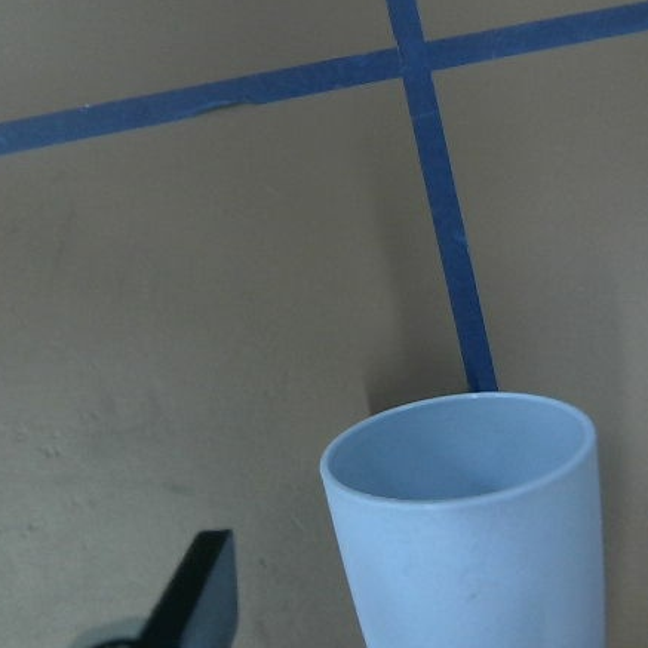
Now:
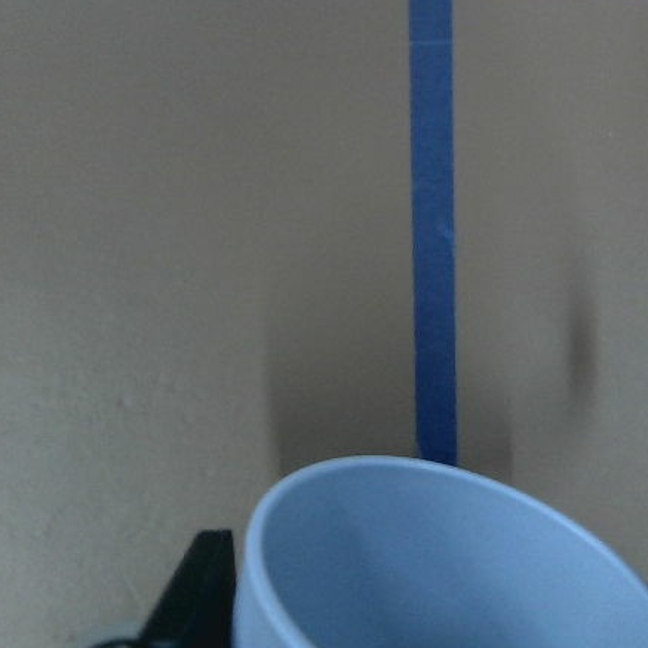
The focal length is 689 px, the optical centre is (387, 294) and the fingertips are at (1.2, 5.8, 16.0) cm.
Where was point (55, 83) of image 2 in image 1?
[187, 193]
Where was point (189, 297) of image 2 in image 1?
[297, 315]
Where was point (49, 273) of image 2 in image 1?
[203, 318]
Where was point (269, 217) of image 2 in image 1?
[339, 252]
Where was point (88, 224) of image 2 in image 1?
[222, 281]
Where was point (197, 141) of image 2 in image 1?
[284, 212]
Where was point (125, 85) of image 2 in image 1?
[231, 185]
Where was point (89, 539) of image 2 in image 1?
[261, 492]
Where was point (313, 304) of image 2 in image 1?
[379, 304]
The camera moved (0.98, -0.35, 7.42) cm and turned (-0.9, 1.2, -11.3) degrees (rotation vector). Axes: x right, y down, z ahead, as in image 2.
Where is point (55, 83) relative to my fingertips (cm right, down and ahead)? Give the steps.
In image 1: (187, 193)
Lens distortion: small
Corrected for the turn = (187, 193) rotated by (0.9, -1.2, 11.3) degrees = (196, 142)
Disparity in x = 196 - 55 = 141 px
Pixels from centre = 196 - 387 = -191 px
Depth = (focal length × move right - pixels from centre × move ahead) / disparity = (689 × 0.98 - (-191) × 7.42) / 141 = (675.22 - (-1417.22)) / 141 = 2092.44 / 141 = 14.8 cm
Right of the camera = (x - centre x) × depth / focal length = (55 - 387) × 14.8 / 689 = -7.1 cm
Down from the camera = (y - centre y) × depth / focal length = (83 - 294) × 14.8 / 689 = -4.5 cm
Offset = (right, down, depth) - fingertips = (-7.1, -4.5, 14.8) - (1.2, 5.8, 16.0) = (-8.3, -10.3, -1.2) cm
Is that point where the fingertips would close? no
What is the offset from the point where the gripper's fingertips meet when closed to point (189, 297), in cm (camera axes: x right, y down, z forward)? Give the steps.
In image 1: (297, 315)
Lens distortion: small
Corrected for the turn = (297, 315) rotated by (0.9, -1.2, 11.3) degrees = (281, 285)
Disparity in x = 281 - 189 = 92 px
Pixels from centre = 281 - 387 = -106 px
Depth = (focal length × move right - pixels from centre × move ahead) / disparity = (689 × 0.98 - (-106) × 7.42) / 92 = (675.22 - (-786.52)) / 92 = 1461.74 / 92 = 15.9 cm
Right of the camera = (x - centre x) × depth / focal length = (189 - 387) × 15.9 / 689 = -4.6 cm
Down from the camera = (y - centre y) × depth / focal length = (297 - 294) × 15.9 / 689 = 0.1 cm
Offset = (right, down, depth) - fingertips = (-4.6, 0.1, 15.9) - (1.2, 5.8, 16.0) = (-5.8, -5.7, -0.1) cm
Is that point where the fingertips would close? no
